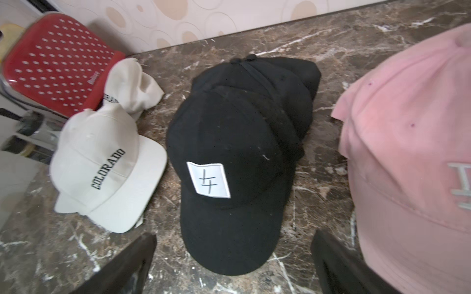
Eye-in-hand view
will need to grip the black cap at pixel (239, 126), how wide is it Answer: around 178mm
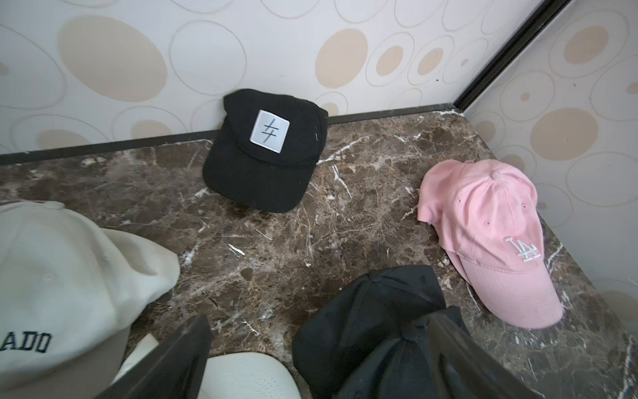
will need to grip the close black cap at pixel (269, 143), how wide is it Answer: around 169mm
